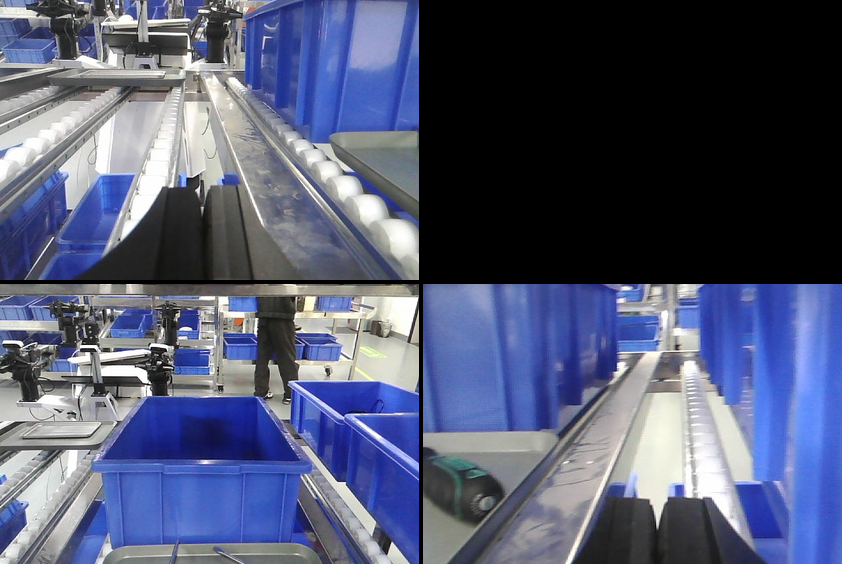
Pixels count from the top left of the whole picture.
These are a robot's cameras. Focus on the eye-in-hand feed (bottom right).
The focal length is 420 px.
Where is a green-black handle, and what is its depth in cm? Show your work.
Location: (450, 482)
Edge pixels: (437, 505), (463, 459)
Size in pixels = √((463 − 437)² + (505 − 459)²) = 53 px
Physical size ≈ 2.9 cm
Depth = focal length × physical size / size in pixels = 420 × 2.9 / 53 = 23.0 cm
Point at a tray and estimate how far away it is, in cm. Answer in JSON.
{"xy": [439, 550], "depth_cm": 21.2}
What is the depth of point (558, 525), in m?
0.228
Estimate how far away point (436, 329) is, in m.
0.355
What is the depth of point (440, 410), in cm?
37.4
